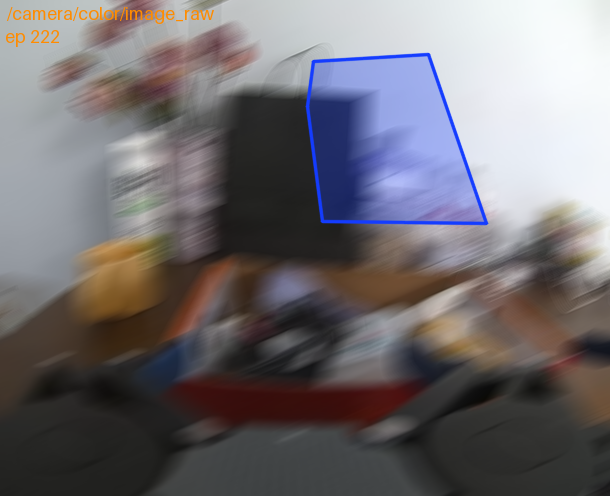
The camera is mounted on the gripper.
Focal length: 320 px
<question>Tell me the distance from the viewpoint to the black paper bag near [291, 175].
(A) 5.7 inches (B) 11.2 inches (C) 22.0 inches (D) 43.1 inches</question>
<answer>C</answer>
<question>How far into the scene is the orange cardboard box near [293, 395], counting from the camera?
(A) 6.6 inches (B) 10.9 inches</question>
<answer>A</answer>
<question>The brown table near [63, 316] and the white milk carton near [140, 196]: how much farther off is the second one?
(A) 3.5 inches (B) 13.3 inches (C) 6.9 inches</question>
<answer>C</answer>
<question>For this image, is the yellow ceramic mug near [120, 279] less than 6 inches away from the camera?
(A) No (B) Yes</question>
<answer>A</answer>
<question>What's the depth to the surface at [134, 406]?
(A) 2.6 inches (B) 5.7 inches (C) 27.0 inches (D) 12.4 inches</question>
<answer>A</answer>
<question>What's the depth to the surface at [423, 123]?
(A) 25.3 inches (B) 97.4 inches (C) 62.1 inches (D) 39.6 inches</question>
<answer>A</answer>
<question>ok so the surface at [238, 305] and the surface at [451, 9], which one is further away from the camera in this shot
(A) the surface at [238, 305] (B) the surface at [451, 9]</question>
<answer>B</answer>
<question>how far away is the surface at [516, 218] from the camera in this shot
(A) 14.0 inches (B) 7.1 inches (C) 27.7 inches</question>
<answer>C</answer>
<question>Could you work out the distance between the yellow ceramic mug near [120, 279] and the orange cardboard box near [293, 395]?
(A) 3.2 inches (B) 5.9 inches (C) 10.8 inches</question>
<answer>C</answer>
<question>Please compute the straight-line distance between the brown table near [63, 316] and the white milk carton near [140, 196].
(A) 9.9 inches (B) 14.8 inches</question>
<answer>A</answer>
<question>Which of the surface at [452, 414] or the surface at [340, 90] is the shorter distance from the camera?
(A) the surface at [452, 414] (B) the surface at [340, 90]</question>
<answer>A</answer>
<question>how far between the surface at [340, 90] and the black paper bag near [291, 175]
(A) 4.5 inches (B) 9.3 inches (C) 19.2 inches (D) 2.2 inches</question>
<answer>B</answer>
